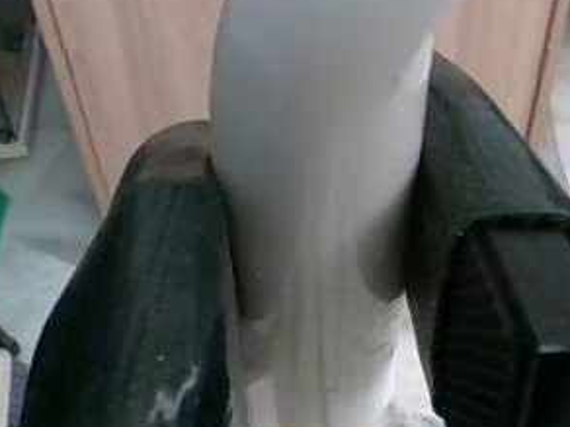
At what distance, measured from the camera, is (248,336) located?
0.298 ft

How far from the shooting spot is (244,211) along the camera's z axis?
0.075 m

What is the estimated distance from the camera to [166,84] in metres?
0.869

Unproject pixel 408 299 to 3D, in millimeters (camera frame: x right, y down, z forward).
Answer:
(13, 9, 87)

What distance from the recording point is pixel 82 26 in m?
0.797

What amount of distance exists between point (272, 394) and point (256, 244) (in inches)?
1.18

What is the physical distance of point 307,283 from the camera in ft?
0.263

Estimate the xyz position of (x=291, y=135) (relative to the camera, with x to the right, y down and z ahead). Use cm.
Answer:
(0.1, -0.7, 6.6)

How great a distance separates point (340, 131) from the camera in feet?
0.214

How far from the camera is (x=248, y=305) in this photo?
8.6 centimetres

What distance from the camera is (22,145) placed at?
113.7 cm

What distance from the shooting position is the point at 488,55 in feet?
2.959

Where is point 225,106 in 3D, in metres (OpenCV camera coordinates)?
(-0.005, -0.009, 0.068)
